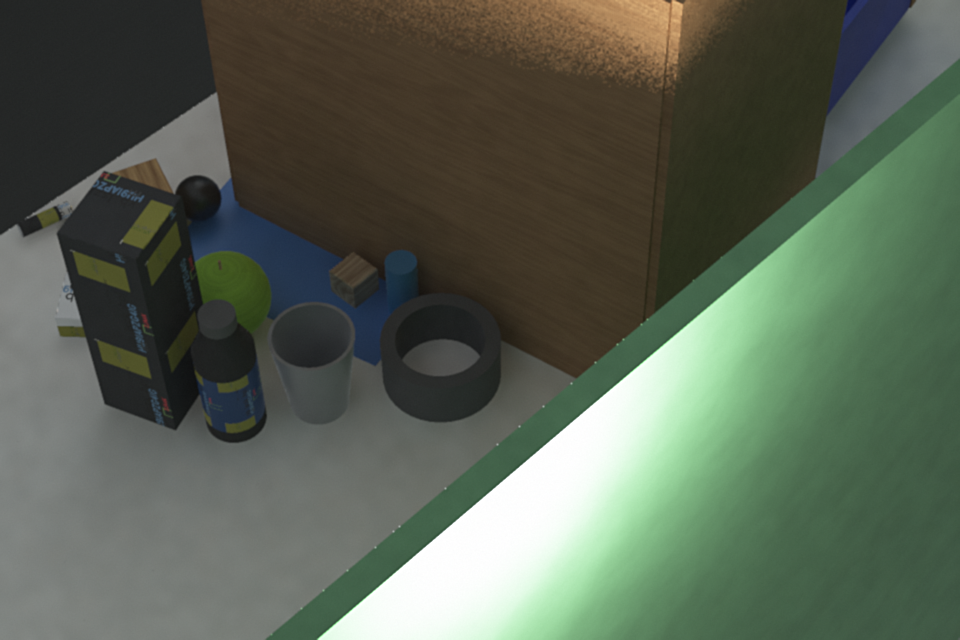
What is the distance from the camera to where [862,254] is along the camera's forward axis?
1.296 meters

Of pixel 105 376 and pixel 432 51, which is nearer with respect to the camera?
pixel 432 51

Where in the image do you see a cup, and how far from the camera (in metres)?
(312, 347), 1.608 metres

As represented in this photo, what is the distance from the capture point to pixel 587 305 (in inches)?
60.99

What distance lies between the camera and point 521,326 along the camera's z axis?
1.627 m

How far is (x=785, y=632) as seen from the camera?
171.4cm

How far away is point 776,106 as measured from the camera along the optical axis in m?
1.551

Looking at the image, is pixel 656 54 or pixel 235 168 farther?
pixel 235 168

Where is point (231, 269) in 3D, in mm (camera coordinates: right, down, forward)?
(-210, -43, 1620)

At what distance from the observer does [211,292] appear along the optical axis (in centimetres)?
161.1

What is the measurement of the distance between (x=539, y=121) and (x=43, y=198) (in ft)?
3.334

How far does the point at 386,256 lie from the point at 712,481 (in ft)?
1.480

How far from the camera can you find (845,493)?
1.601 meters

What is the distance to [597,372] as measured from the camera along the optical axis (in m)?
1.119

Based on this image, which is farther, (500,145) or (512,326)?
(512,326)

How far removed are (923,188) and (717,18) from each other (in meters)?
0.184

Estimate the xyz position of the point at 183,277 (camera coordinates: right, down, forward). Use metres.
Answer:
(-0.236, -0.034, 1.523)

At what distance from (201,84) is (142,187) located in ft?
2.985

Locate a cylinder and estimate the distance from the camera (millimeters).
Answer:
(401, 278), 1633 millimeters
